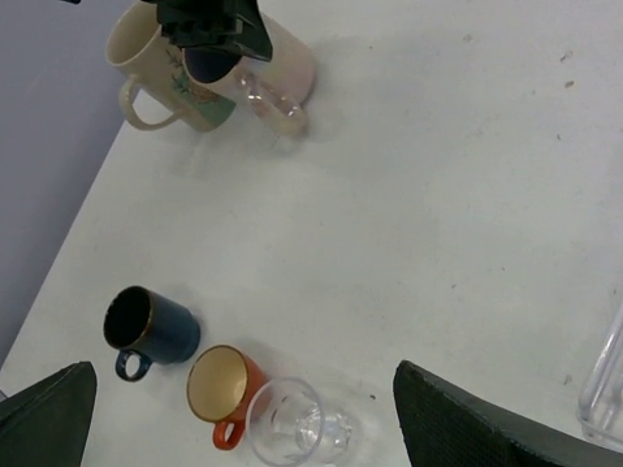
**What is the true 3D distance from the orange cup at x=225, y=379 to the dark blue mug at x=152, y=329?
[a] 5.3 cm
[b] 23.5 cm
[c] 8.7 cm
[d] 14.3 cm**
c

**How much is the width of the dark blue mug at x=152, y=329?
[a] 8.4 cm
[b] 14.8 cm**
a

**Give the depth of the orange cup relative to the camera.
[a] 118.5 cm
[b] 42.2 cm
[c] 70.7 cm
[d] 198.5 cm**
b

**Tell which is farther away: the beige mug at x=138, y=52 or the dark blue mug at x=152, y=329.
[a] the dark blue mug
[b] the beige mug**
b

